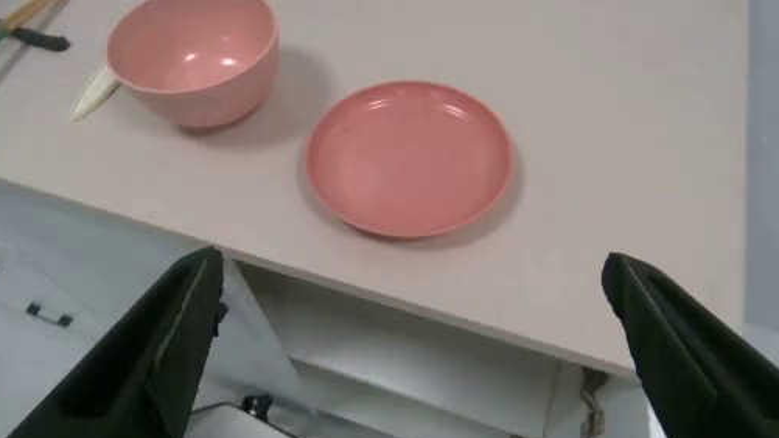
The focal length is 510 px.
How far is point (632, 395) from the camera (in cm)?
39.3
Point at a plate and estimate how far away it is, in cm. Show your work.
Position in the image: (409, 156)
Edges: (305, 160), (513, 160)
Apparent size = 513 - 305 = 208 px
True size ≈ 17.3 cm
Depth = focal length · true size / apparent size = 510 · 17.3 / 208 = 42.4 cm
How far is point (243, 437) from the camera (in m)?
1.10
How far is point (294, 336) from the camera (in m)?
0.77
